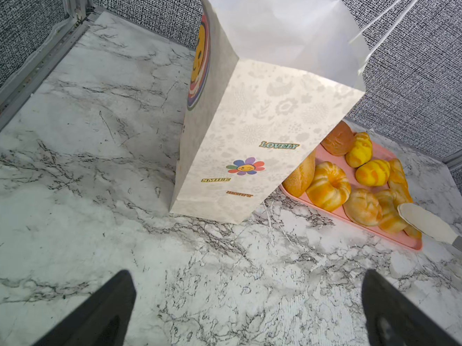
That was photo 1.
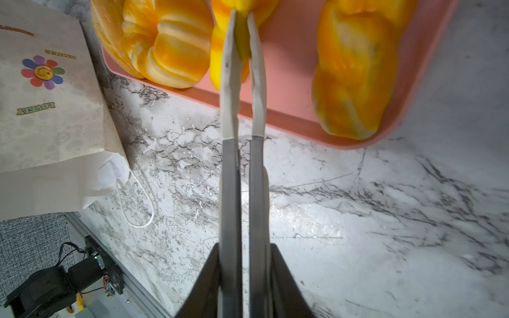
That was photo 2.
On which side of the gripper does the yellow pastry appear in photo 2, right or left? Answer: left
